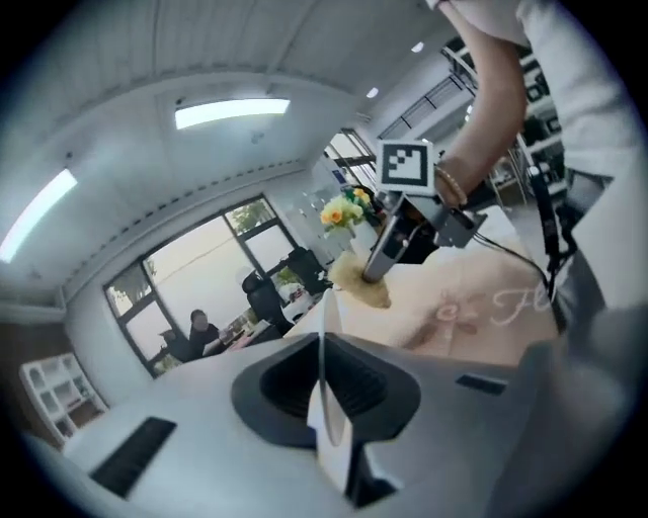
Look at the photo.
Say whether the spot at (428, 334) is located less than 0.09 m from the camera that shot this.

no

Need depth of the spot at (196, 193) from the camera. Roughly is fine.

about 2.0 m

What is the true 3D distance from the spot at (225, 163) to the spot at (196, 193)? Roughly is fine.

about 0.7 m

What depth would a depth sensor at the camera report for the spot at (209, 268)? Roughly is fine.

about 2.2 m

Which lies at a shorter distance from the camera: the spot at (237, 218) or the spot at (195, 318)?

the spot at (195, 318)

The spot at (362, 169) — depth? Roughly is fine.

about 3.6 m

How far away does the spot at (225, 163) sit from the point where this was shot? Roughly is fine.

about 1.9 m

